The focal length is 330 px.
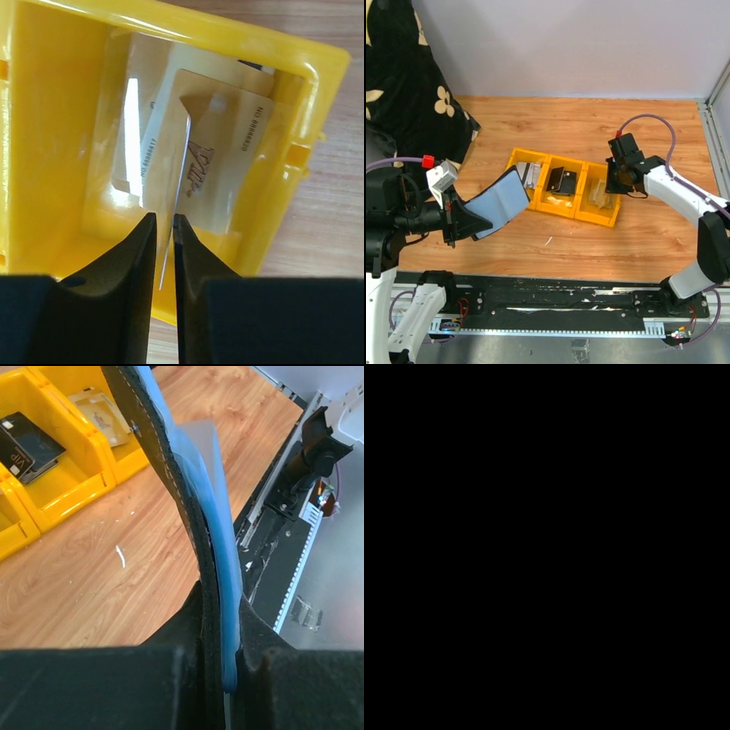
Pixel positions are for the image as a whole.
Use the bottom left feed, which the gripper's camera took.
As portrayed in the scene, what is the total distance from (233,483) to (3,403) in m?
0.355

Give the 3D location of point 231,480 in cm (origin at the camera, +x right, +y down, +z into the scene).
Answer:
(9.0, -12.0, 58.3)

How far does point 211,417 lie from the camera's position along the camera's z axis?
0.628 metres

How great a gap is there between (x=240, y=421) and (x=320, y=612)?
400 millimetres

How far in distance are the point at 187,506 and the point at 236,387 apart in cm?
69.5

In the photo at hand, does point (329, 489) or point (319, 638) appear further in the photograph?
point (329, 489)

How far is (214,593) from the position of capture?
85 mm

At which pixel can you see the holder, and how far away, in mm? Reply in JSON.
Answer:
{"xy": [197, 502], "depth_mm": 85}

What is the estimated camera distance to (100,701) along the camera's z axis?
3.3cm

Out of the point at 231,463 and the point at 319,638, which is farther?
the point at 231,463

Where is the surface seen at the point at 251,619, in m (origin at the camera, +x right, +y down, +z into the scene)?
(0.022, 0.023, 0.101)

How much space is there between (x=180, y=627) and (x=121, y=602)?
1.190 ft

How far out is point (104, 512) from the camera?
0.489 metres

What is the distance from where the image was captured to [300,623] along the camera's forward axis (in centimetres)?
51.3

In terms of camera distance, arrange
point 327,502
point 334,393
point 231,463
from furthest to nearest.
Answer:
point 334,393 > point 327,502 > point 231,463

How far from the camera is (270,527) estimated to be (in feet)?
1.869

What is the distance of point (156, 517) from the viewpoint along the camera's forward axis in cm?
51.1

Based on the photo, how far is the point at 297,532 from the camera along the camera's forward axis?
1.908ft
